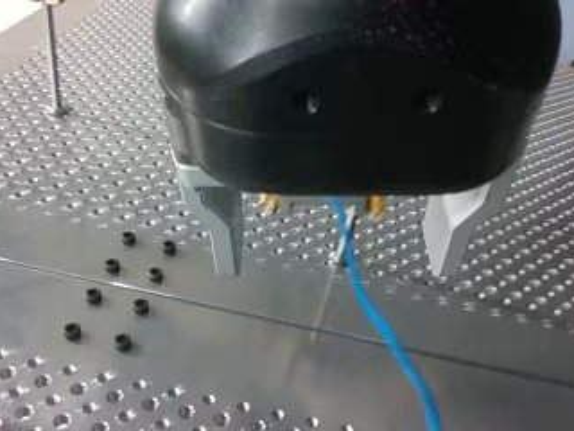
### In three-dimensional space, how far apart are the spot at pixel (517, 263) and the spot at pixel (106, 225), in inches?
Approximately 13.2 in.

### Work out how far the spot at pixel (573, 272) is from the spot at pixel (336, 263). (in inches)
Roughly 8.3 in.

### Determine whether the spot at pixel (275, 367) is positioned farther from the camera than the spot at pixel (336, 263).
No

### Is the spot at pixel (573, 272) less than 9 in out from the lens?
No

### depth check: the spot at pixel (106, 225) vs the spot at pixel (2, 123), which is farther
It's the spot at pixel (2, 123).

